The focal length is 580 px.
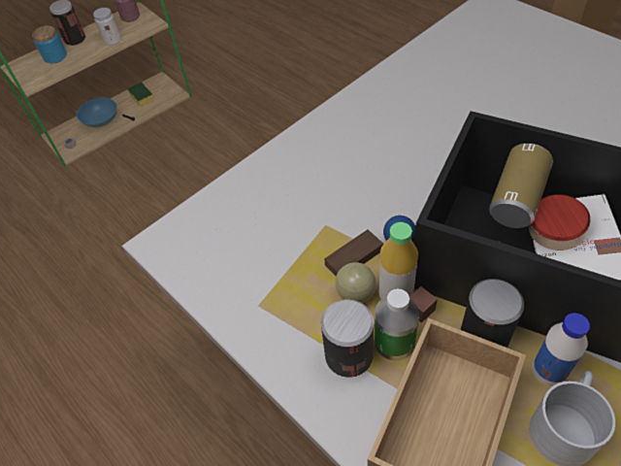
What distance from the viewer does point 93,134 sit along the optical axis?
217.9 cm

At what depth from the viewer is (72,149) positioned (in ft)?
7.01

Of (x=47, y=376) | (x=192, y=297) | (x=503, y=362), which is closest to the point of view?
(x=503, y=362)

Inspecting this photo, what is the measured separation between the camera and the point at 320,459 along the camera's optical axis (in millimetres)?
1388

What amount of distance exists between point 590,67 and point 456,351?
785mm

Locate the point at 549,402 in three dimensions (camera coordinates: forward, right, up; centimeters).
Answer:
(80.4, 33.3, -23.6)

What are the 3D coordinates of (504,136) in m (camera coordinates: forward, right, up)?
(0.955, 0.320, 0.160)

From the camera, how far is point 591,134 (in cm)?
114.5

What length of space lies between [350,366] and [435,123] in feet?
1.94

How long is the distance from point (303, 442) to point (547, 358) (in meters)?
0.79

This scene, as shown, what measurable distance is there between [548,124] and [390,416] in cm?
72.5

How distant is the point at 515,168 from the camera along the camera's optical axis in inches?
34.46

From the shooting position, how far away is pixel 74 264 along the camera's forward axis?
1811 millimetres

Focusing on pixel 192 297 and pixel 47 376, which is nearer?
pixel 192 297

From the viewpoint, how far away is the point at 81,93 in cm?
235.5

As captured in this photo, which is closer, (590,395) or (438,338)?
(590,395)

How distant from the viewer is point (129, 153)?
83.01 inches
